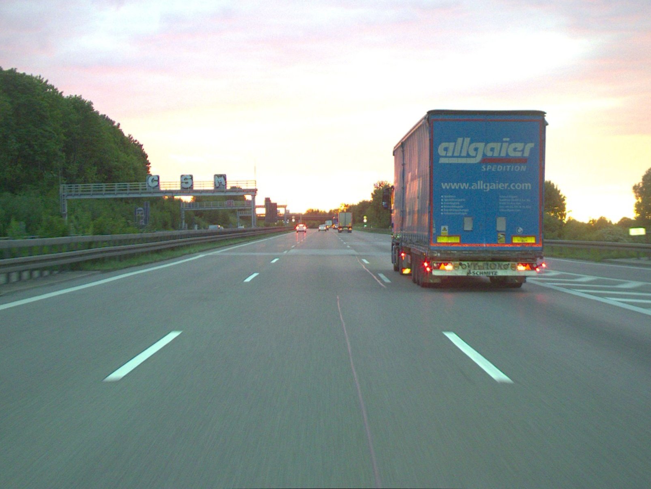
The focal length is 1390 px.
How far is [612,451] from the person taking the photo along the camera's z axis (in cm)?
928

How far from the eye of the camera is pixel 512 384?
1313 centimetres

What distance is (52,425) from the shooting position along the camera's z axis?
10.4 meters

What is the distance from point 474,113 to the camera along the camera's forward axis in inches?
1168

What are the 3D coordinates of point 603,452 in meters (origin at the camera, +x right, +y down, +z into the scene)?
(1.85, 1.37, 9.29)

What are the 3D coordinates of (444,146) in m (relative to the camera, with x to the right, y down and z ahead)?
(2.51, -2.06, 29.35)

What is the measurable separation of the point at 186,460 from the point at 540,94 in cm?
2192

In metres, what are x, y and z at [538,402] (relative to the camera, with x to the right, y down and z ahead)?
(1.81, 1.33, 11.83)

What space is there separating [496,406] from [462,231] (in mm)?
18154

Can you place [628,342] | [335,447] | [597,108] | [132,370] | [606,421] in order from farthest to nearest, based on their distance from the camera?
[597,108] > [628,342] > [132,370] > [606,421] > [335,447]

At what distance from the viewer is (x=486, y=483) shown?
26.8 feet

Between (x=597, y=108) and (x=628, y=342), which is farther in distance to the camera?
(x=597, y=108)

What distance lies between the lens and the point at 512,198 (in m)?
29.7

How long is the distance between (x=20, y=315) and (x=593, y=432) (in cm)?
1413

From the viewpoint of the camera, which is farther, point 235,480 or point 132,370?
point 132,370

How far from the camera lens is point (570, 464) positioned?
28.8 feet

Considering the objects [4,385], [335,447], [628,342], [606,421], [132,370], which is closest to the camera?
[335,447]

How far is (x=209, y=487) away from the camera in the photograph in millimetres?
7964

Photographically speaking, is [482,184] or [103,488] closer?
[103,488]

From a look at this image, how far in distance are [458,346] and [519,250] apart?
12.9 meters

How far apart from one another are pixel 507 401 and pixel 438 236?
1978 cm

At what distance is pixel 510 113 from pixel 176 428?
20.4 meters

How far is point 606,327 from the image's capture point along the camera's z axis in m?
20.2
